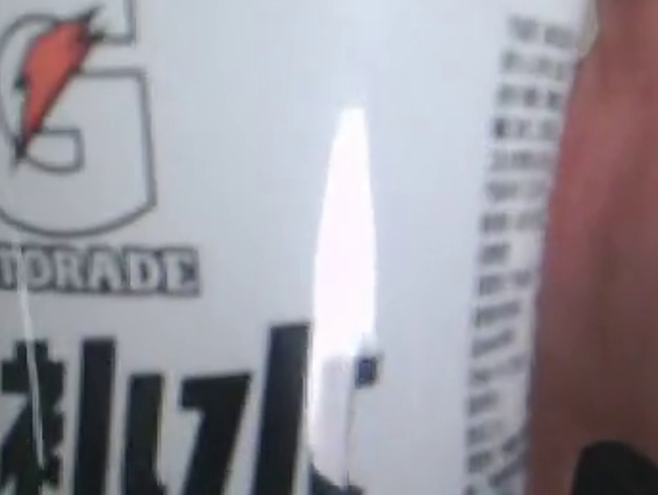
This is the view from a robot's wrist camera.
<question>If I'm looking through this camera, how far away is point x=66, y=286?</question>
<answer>75 millimetres</answer>
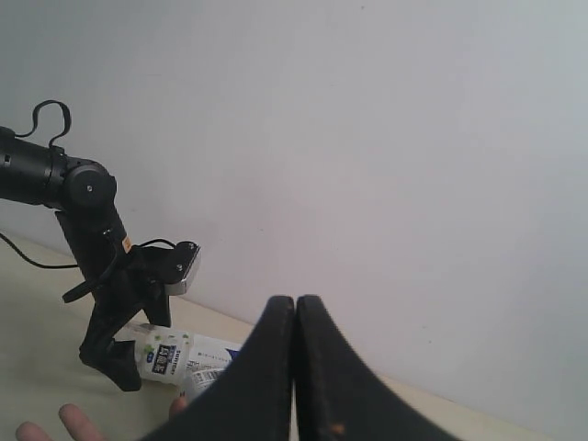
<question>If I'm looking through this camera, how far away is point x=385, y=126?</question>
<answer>662 millimetres</answer>
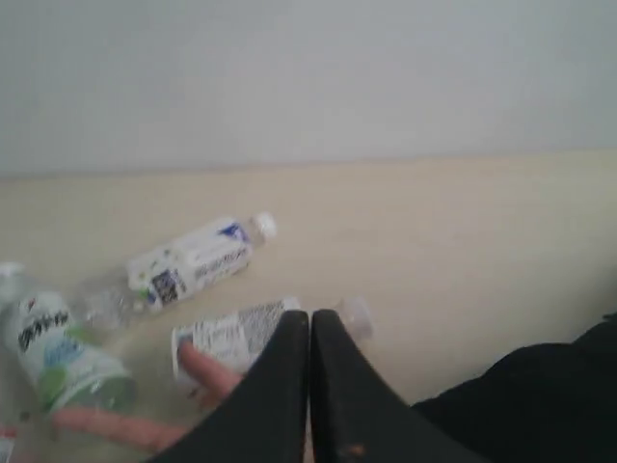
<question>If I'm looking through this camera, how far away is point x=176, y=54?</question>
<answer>555 millimetres</answer>
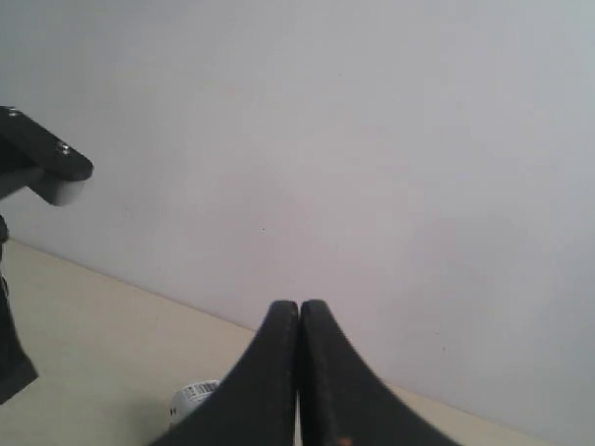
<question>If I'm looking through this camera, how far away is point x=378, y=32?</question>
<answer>598 millimetres</answer>
